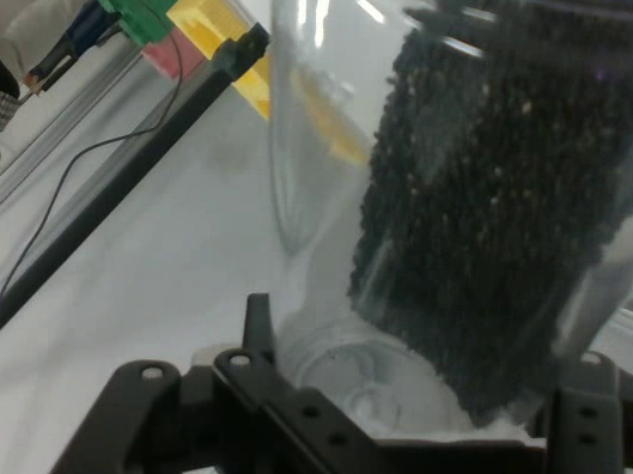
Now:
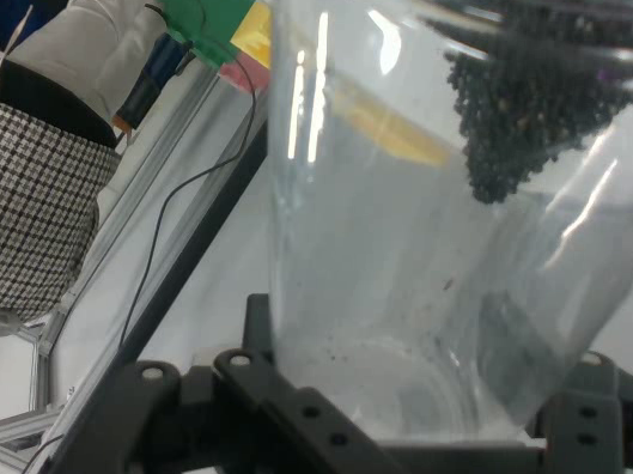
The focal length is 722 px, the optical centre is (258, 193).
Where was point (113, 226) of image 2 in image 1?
[4, 185]
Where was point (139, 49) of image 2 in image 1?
[65, 8]
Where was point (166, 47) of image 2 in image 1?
[93, 13]
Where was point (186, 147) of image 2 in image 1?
[95, 119]
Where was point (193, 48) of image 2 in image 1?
[120, 20]
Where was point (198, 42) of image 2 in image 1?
[126, 14]
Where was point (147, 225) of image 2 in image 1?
[41, 191]
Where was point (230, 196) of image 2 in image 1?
[143, 164]
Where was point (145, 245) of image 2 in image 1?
[35, 211]
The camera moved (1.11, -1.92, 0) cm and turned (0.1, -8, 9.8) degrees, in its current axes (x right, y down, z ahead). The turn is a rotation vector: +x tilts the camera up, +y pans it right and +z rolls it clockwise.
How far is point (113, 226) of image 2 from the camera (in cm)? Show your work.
In image 1: (4, 185)
Lens distortion: small
Without the rotation = (4, 185) rotated by (-0.1, 8, -9.8) degrees = (115, 220)
Disparity in y = 220 - 226 = -6 px, too small to triangulate
Depth ≈ 276.0 cm
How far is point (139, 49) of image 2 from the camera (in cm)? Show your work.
In image 1: (65, 8)
Lens distortion: small
Without the rotation = (65, 8) rotated by (-0.1, 8, -9.8) degrees = (142, 41)
Disparity in y = 41 - 49 = -8 px, too small to triangulate
Depth ≈ 187.8 cm
